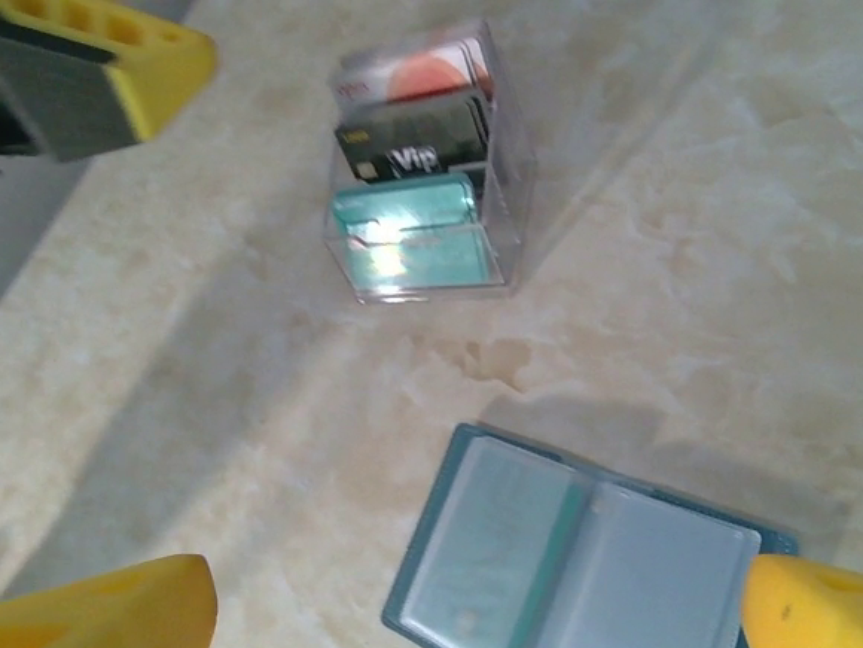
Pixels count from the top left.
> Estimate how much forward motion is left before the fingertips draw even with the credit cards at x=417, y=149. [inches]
10.7 in in the pointing direction.
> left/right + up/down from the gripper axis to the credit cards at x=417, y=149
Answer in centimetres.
Go 3.2 cm left and 3.8 cm up.
